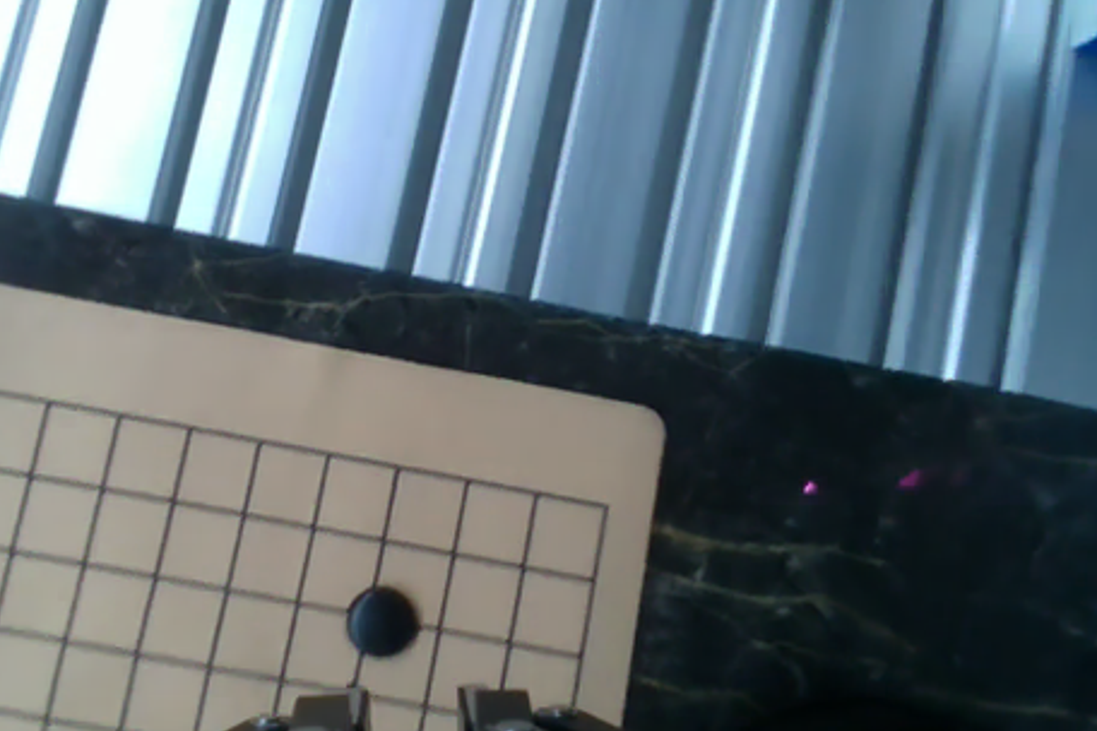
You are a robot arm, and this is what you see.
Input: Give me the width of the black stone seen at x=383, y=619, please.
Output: Approximately 0.021 meters.
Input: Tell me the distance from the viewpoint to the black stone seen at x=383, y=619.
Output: About 0.338 meters from the camera.
